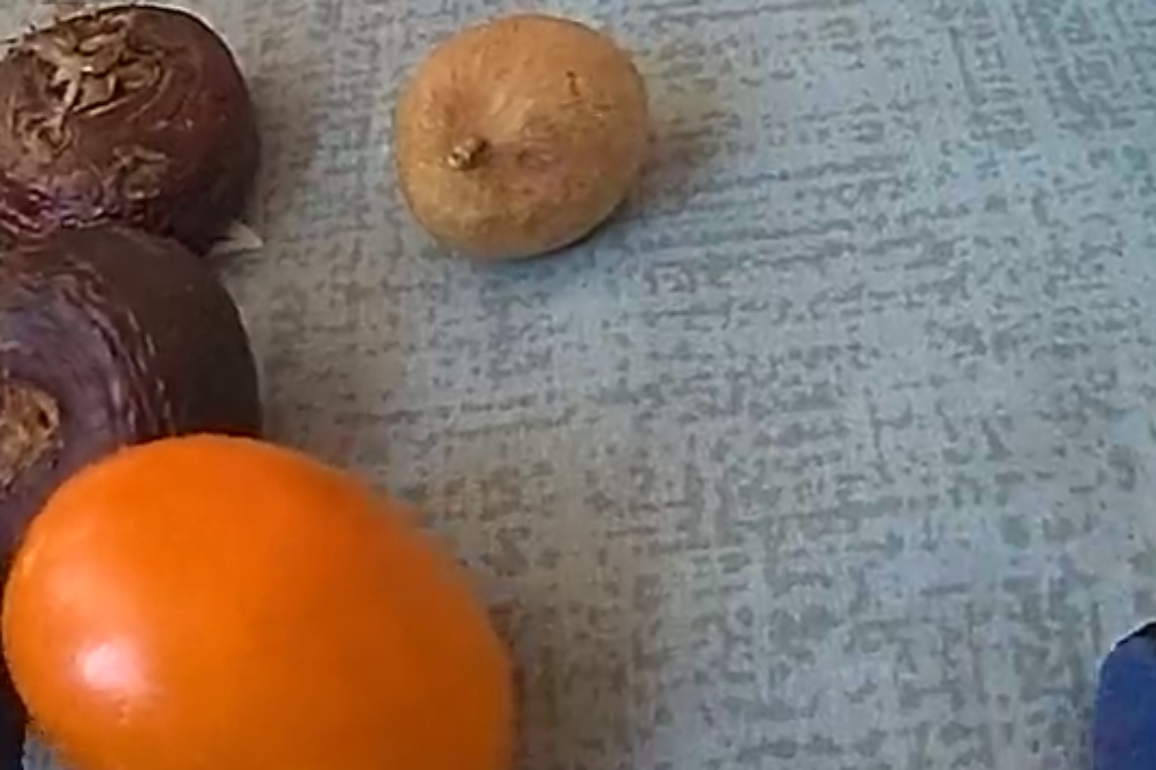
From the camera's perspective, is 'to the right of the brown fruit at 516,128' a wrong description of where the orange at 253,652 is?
Yes.
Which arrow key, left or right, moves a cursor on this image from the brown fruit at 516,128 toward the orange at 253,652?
Left.
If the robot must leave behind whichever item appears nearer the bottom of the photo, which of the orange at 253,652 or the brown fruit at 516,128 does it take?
The brown fruit.
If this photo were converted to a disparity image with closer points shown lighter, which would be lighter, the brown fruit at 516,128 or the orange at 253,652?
The orange.
